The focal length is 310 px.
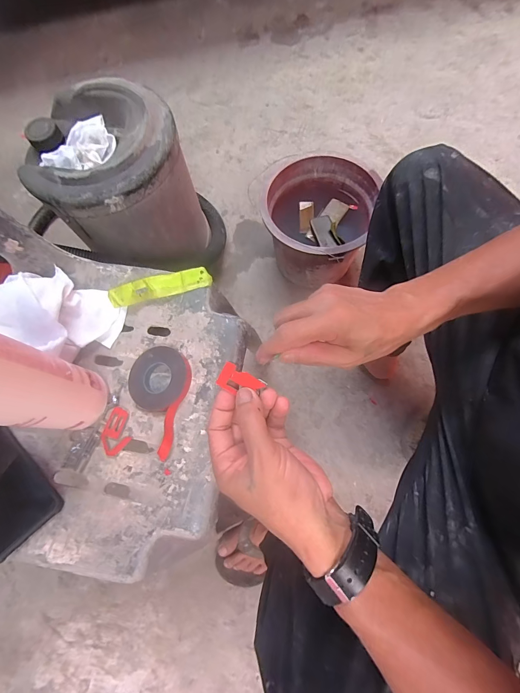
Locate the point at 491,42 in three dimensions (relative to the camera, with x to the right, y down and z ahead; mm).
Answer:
(804, -1054, 1088)

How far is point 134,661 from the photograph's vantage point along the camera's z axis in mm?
623

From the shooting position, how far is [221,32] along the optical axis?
3.774 ft

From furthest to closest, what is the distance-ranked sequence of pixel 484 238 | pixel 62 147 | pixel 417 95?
pixel 417 95, pixel 62 147, pixel 484 238

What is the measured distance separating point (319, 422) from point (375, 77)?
117.8 centimetres

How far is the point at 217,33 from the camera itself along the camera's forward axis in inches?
45.38

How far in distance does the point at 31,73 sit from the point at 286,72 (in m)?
0.995

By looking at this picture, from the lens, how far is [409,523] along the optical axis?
34.2cm

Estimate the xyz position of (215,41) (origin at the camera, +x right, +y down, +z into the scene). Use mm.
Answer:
(-162, -1122, 1151)

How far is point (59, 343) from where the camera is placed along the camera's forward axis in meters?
0.395

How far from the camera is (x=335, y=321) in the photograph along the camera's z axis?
0.259 m

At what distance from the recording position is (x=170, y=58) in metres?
1.164

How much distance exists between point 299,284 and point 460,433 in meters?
0.567

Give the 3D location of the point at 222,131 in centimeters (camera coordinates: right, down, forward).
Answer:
(-12.5, -71.3, 104.0)

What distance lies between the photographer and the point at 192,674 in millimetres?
615

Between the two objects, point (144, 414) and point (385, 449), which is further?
point (385, 449)

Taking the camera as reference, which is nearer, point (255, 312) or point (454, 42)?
point (255, 312)

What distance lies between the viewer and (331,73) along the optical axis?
108.8 cm

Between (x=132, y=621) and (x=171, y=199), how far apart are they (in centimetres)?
86.0

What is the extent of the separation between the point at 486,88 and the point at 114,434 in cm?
147.0

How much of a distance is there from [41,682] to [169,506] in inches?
25.14

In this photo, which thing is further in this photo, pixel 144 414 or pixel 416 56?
pixel 416 56

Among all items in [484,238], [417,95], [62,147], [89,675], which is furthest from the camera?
[417,95]
